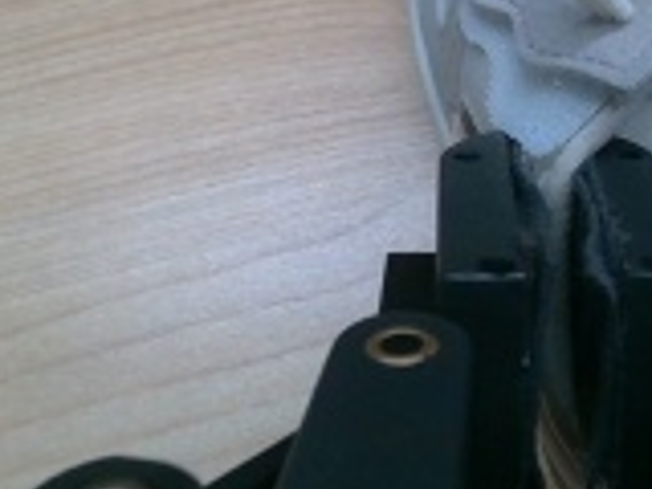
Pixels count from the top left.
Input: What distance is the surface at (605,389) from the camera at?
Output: 3.1 inches
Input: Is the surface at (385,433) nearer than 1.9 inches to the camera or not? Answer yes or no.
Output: No
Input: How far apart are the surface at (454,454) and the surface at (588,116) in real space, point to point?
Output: 2.1 inches
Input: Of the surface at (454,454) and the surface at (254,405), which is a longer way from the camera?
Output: The surface at (254,405)
